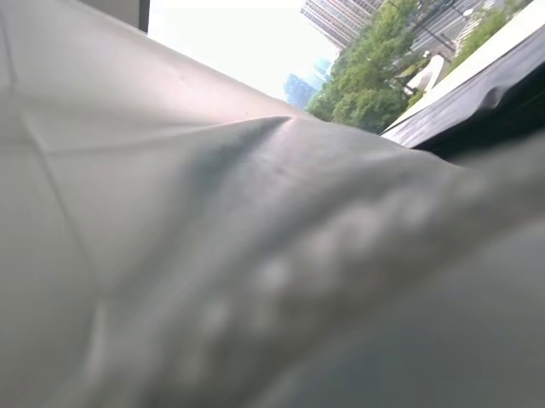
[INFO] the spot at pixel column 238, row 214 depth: 15.0 centimetres
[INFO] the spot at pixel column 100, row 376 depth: 12.2 centimetres
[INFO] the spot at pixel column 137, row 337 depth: 12.6 centimetres
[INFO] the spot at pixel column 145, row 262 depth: 14.4 centimetres
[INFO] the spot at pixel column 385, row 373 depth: 9.6 centimetres
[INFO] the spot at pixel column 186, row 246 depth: 14.4 centimetres
